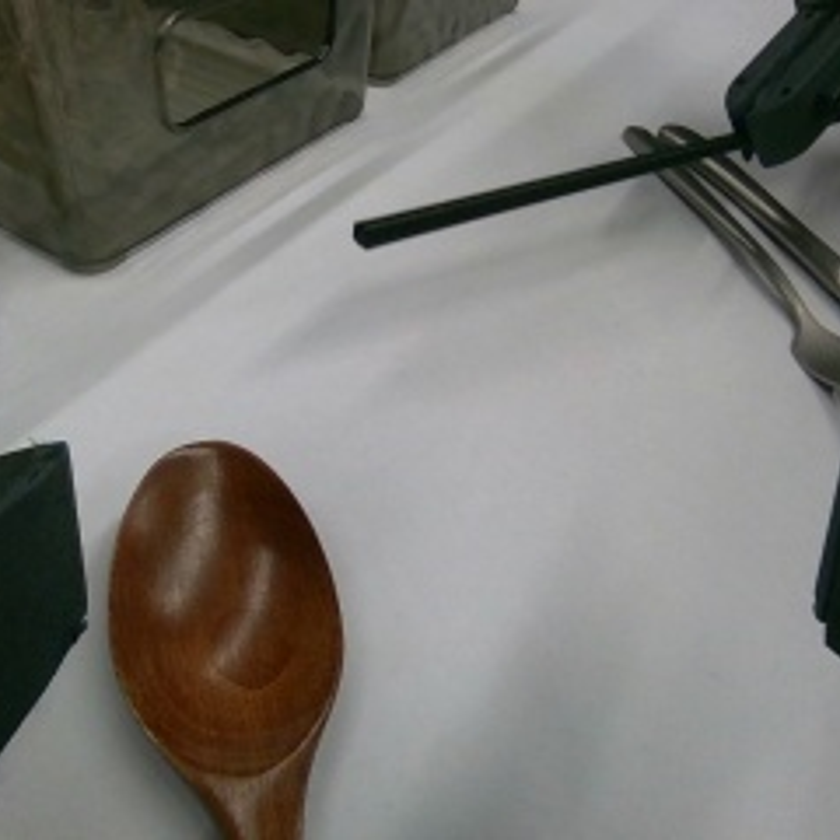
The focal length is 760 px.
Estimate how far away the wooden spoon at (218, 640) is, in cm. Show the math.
True span ≈ 4.1 cm
Edges: (110, 640), (341, 640)
Apparent span = 341 − 110 = 231 px
Depth = focal length × true span / apparent span = 760 × 4.1 / 231 = 13.5 cm
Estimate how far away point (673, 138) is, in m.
0.312
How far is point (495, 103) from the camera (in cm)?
32.9
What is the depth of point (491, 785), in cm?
13.7
